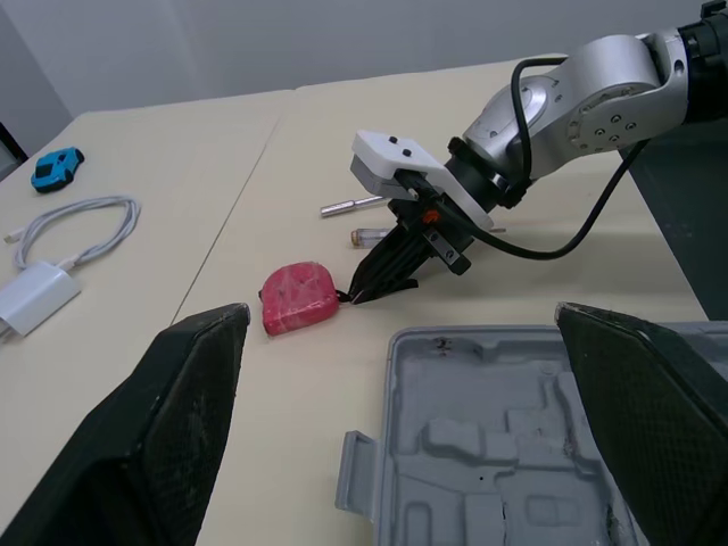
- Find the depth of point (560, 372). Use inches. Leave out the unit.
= 10.4
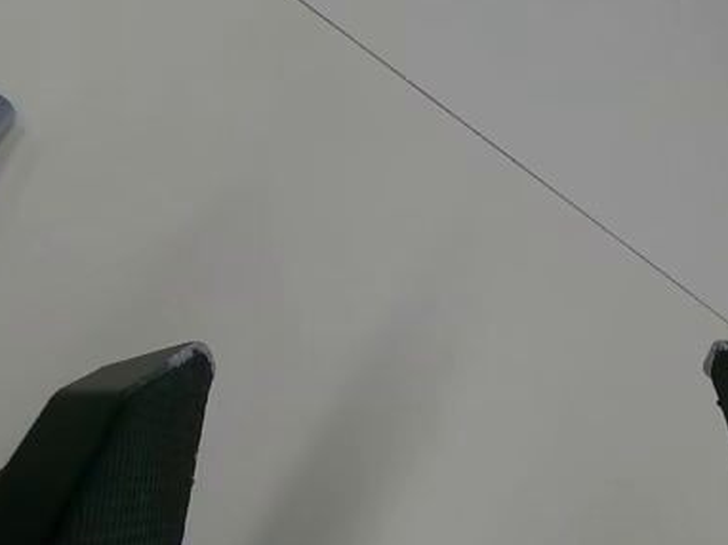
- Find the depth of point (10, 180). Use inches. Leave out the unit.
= 7.4
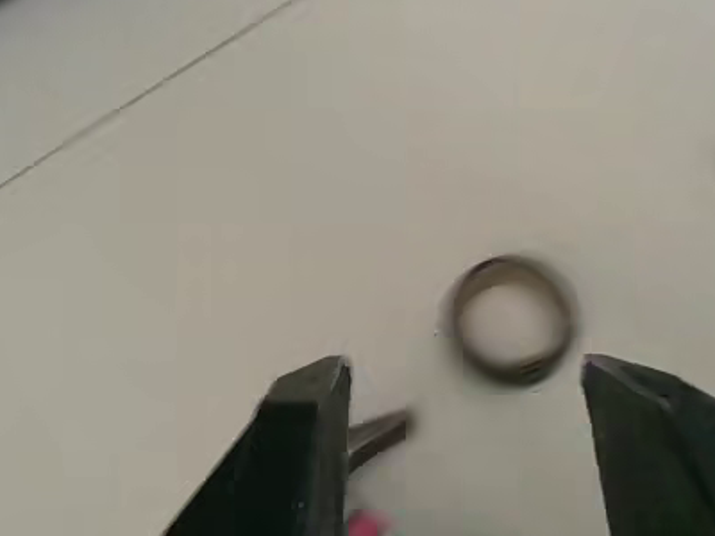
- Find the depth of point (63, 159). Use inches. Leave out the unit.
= 11.6
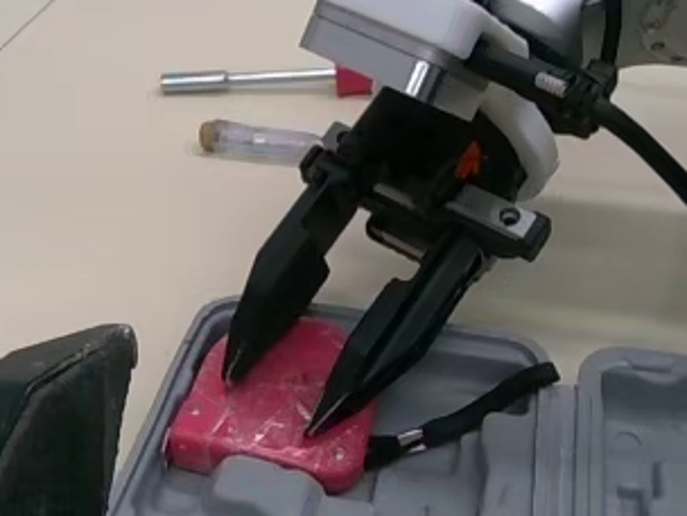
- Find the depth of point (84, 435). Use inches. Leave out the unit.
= 3.3
